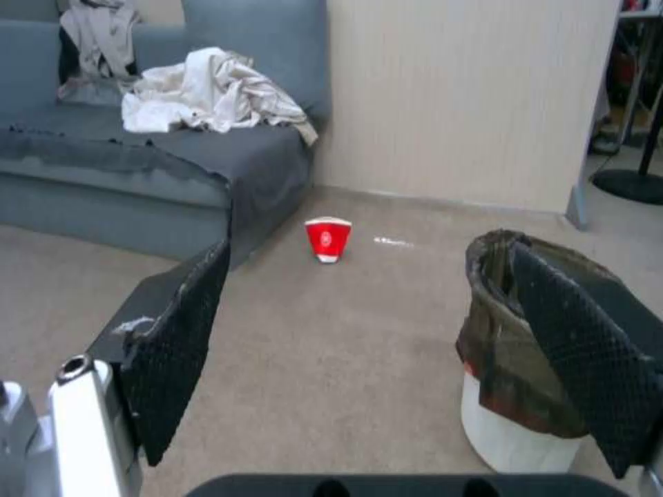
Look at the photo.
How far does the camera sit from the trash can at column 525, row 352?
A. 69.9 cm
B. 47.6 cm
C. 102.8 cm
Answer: B
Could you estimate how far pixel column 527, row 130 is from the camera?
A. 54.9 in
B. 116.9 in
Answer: A
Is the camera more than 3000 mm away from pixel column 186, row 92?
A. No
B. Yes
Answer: A
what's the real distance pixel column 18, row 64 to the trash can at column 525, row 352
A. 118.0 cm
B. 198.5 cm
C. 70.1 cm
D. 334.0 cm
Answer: B
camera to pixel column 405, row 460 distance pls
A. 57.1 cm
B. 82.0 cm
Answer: A
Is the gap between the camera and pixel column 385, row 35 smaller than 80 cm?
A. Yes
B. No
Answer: B
